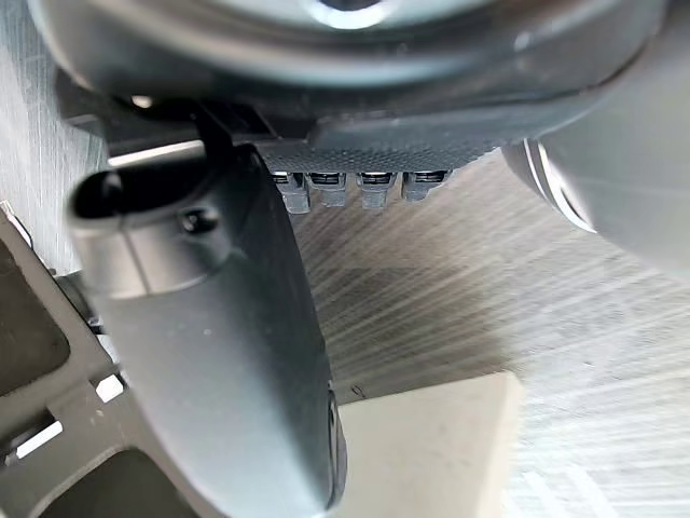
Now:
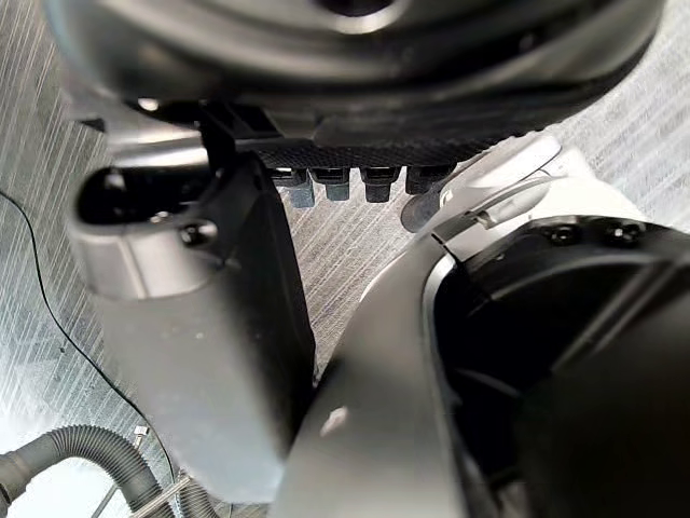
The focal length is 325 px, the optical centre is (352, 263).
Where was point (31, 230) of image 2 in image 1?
hidden
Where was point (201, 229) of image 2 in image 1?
moved
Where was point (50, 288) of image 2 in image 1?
hidden
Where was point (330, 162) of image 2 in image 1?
on the gripper
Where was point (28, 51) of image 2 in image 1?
out of view
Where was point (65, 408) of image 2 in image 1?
hidden
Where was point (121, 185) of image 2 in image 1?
on the gripper
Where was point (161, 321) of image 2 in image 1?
on the gripper
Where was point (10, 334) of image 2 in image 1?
hidden
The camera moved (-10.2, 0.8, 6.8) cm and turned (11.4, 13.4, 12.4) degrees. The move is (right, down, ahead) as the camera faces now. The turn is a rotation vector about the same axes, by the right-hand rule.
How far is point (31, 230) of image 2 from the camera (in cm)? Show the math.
Match in image 1: hidden, so can't triangulate
Depth by eye ≈ 89.2 cm
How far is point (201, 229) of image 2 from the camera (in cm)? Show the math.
Match in image 1: it moved, so can't triangulate
Depth by eye ≈ 4.5 cm
